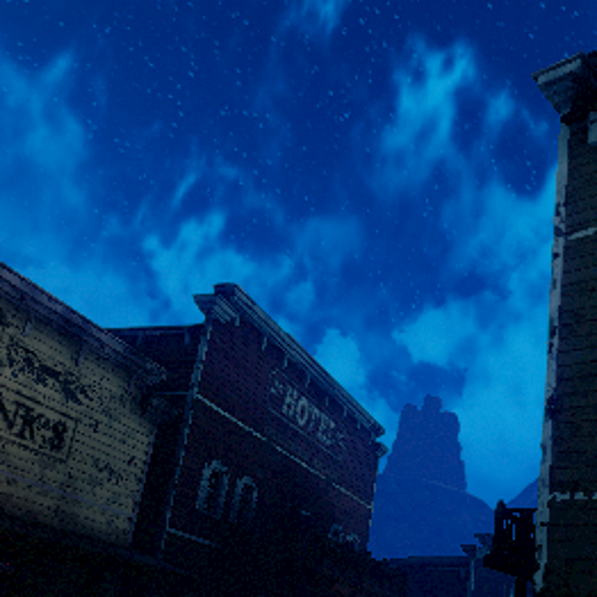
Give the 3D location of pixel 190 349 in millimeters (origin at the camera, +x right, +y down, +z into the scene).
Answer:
(-3281, 1658, 22405)

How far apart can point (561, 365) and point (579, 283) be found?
129 centimetres

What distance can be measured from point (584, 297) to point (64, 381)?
38.3 ft

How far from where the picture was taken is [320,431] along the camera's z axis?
1157 inches

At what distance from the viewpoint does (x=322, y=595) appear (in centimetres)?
2872

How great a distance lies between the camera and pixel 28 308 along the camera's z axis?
52.6 ft

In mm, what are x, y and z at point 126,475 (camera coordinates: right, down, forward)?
(-4413, 4594, 18538)

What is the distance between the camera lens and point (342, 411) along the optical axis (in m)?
31.5

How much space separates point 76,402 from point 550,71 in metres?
12.2

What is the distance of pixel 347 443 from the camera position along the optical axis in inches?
1255

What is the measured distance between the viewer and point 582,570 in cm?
867

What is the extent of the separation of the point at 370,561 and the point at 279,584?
3.44m

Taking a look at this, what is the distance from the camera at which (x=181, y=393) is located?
71.4 ft

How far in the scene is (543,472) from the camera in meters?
9.61

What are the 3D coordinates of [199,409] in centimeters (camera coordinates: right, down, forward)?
(-296, 339, 2181)

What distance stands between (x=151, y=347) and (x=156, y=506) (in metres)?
5.19

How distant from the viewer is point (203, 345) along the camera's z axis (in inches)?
875
